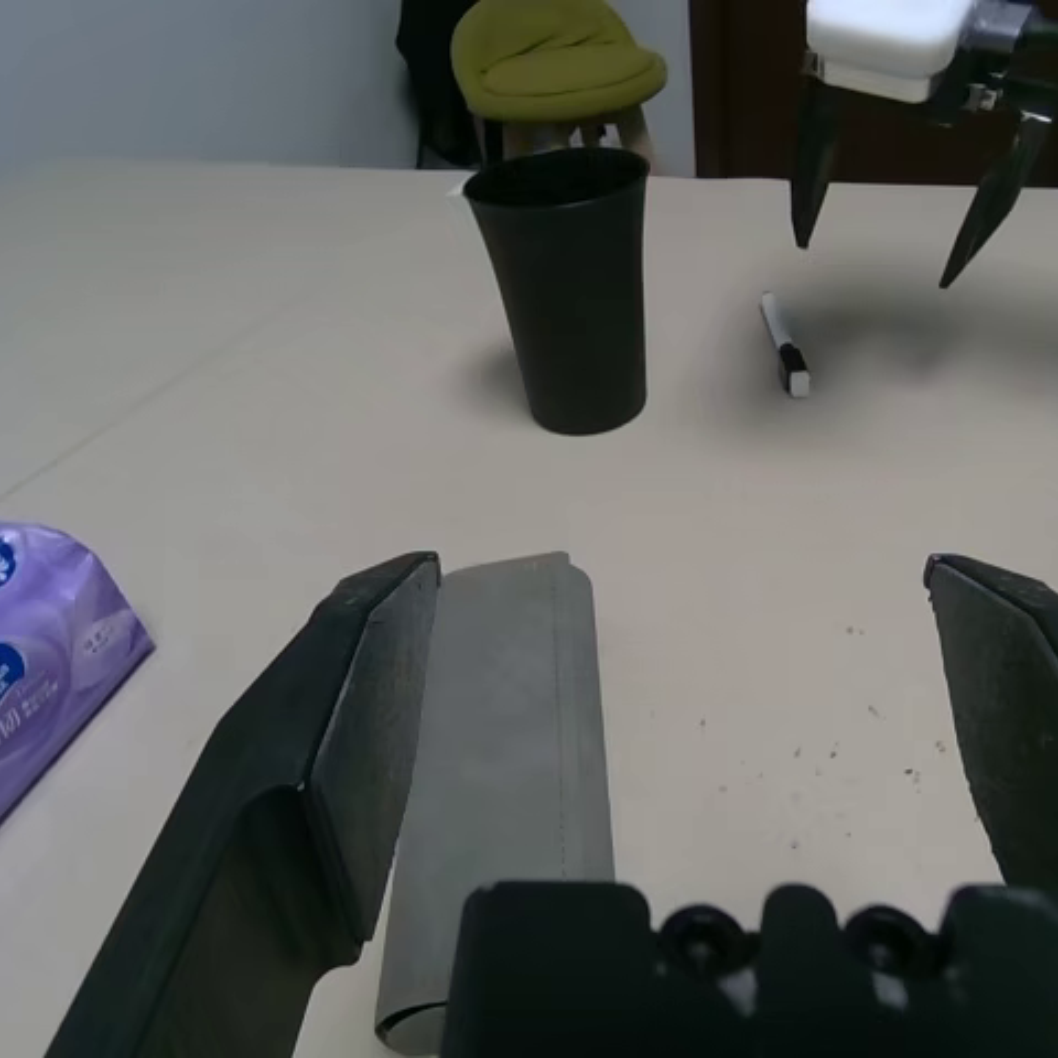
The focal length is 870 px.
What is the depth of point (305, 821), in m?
0.077
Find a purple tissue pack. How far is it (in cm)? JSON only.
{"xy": [31, 638], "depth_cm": 28.0}
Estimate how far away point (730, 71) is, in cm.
206.1
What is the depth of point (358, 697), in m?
0.090
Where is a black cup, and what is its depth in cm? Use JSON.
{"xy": [560, 214], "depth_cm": 34.3}
